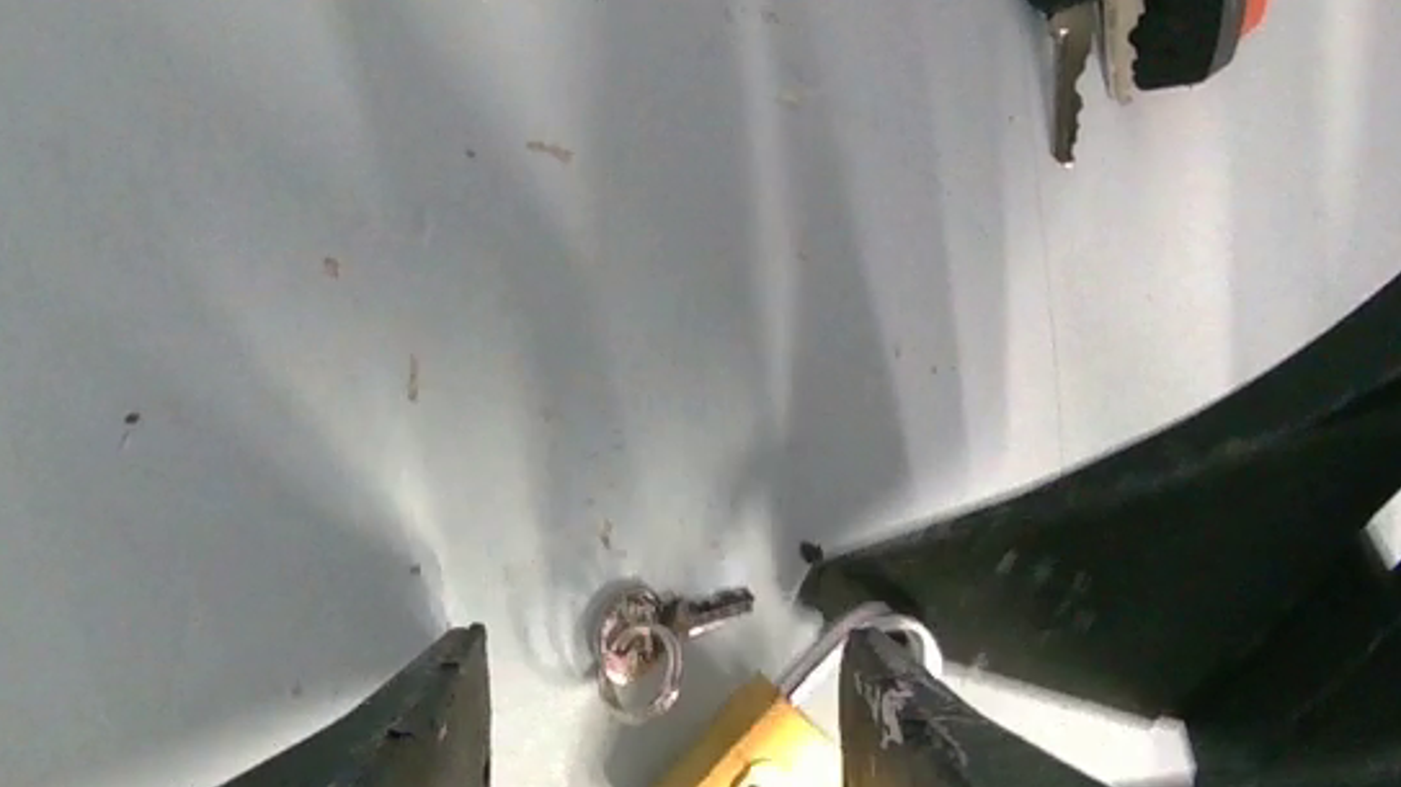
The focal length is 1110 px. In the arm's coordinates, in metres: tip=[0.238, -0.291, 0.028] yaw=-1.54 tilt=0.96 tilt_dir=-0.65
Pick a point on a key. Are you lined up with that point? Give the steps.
Key: at (643, 638)
Spot straight below the gripper: (560, 627)
Gap right in the picture ≈ 0.015 m
Gap up in the picture ≈ -0.004 m
Picture right, in the arm's axes = (cos(yaw), sin(yaw)) = (cos(-1.54), sin(-1.54)) = (0.031, -1.000)
Picture up, in the arm's axes = (-sin(yaw), cos(yaw)) = (1.000, 0.031)
Move = gap right × picture right + gap up × picture up = 0.015 × (0.031, -1.000) + (-0.004) × (1.000, 0.031) = (-0.004, -0.015) m
New position = tip + move = (0.238, -0.291) + (-0.004, -0.015) = (0.234, -0.306) m
Length of the move = √((-0.004)² + (-0.015)²) = 0.016 m
Lined up (within 0.02 m)? 0.016 < 0.02, so yes
